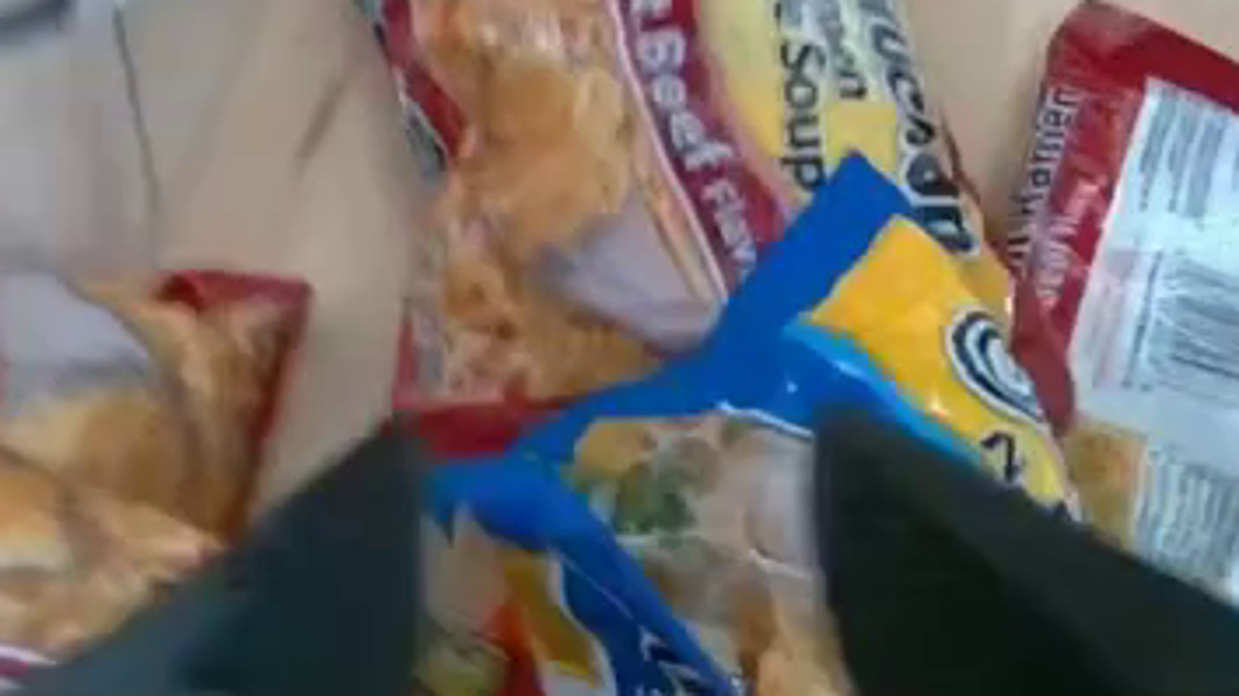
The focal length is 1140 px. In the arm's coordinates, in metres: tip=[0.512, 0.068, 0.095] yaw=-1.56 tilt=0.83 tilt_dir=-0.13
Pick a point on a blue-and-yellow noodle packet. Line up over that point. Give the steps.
Blue-and-yellow noodle packet: pixel (638, 505)
Going straight down, the gripper lands at: (540, 560)
Gap right in the image ≈ 0.012 m
Gap up in the image ≈ 0.006 m
Image right, in the arm's axes = (cos(yaw), sin(yaw)) = (cos(-1.56), sin(-1.56)) = (0.011, -1.000)
Image up, in the arm's axes = (-sin(yaw), cos(yaw)) = (1.000, 0.011)
Move = gap right × image right + gap up × image up = 0.012 × (0.011, -1.000) + 0.006 × (1.000, 0.011) = (0.006, -0.012) m
New position = tip + move = (0.512, 0.068) + (0.006, -0.012) = (0.518, 0.056) m
Length of the move = √(0.006² + (-0.012)²) = 0.013 m
Lined up already (within 0.02 m)? 0.013 < 0.02, so yes
